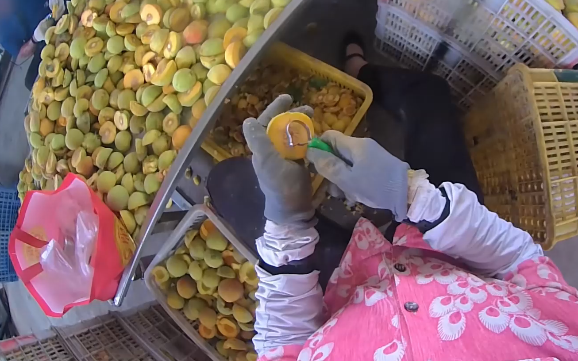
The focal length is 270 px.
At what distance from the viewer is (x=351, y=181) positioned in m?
0.296

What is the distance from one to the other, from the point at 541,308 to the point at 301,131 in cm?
33.5

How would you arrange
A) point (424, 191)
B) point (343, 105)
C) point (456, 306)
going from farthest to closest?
point (343, 105), point (424, 191), point (456, 306)

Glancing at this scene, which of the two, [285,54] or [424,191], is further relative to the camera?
[285,54]

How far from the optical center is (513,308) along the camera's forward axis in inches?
6.69

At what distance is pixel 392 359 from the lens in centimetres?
17.8

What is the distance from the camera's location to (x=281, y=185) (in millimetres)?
304

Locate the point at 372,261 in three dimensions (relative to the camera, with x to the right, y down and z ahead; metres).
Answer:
(0.115, 0.118, 0.363)

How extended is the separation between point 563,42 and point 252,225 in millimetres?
677

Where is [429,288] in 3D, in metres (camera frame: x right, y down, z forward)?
(0.149, 0.123, 0.254)

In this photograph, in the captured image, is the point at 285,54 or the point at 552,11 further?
the point at 285,54

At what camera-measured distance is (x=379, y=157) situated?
0.286 m

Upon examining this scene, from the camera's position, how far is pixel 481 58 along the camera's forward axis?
509mm

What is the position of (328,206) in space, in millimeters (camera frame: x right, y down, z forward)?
(127, 85, 879)

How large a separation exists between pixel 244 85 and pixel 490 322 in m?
0.831

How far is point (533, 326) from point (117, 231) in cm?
64.1

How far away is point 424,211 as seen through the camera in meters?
0.273

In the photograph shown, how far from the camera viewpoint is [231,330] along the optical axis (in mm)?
666

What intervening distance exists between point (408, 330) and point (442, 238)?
12.7 cm

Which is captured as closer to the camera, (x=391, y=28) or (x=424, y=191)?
(x=424, y=191)

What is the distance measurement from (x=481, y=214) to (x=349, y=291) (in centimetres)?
22.0

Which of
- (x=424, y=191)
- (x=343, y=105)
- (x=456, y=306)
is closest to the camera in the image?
(x=456, y=306)

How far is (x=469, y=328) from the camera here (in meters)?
0.174
